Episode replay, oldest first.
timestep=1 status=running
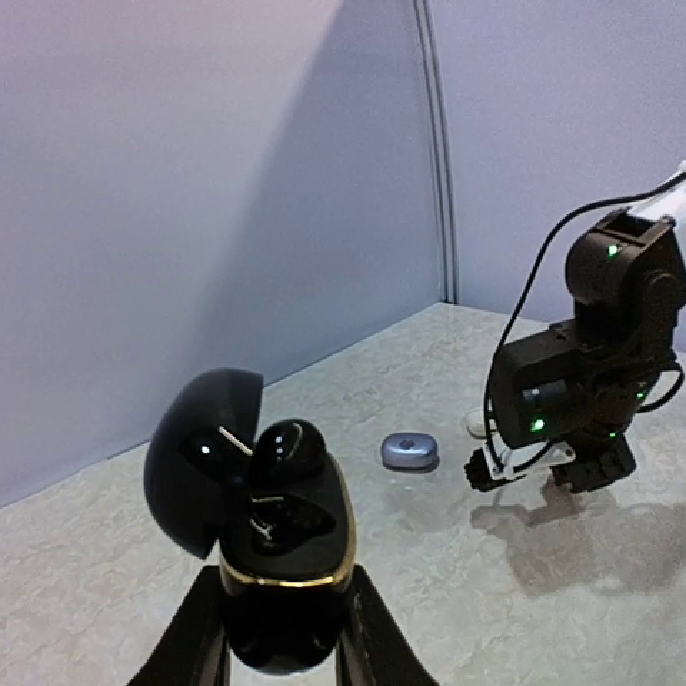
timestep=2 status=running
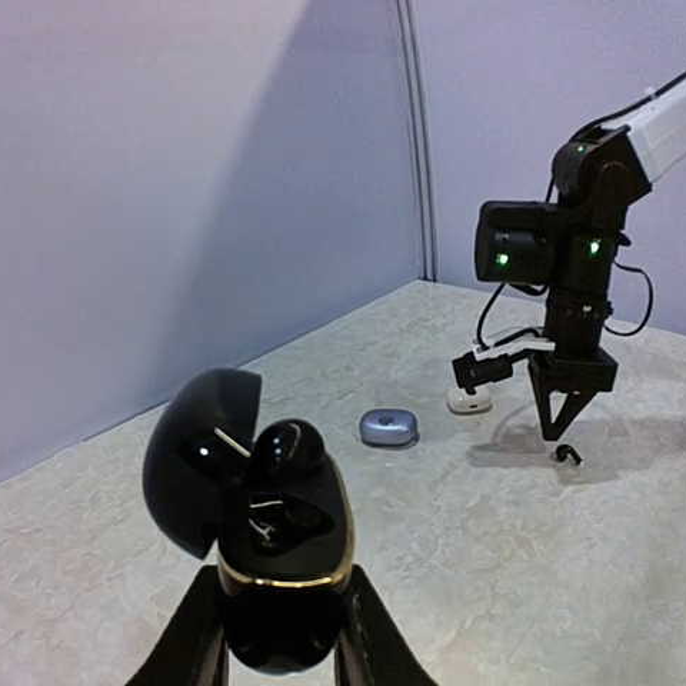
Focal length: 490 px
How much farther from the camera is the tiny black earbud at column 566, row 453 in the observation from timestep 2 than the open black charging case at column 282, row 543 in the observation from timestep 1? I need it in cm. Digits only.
35.5
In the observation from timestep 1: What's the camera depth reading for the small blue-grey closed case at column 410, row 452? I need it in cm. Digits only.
49.9
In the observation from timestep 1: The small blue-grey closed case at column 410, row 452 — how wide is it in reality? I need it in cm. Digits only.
4.3
